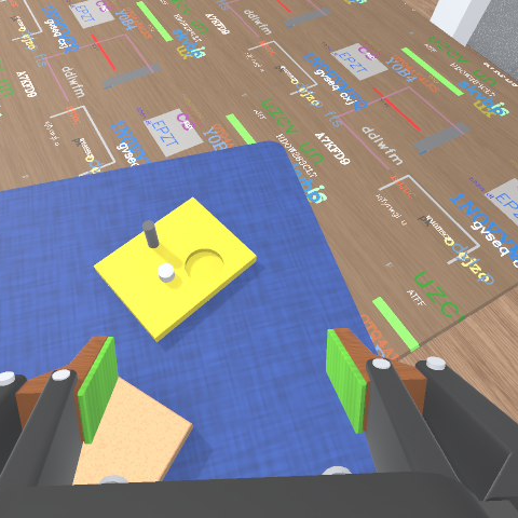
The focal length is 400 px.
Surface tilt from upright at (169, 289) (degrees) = 90
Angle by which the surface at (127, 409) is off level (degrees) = 0
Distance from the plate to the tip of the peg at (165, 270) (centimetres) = 0.9
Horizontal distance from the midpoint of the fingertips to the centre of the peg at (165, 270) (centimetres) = 11.8
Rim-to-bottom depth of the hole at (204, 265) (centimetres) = 0.6
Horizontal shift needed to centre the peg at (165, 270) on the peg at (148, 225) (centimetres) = 3.3
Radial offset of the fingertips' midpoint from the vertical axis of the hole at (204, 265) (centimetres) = 12.0
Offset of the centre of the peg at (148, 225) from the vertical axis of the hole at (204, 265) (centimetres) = 4.9
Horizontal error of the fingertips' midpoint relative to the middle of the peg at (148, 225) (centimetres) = 15.2
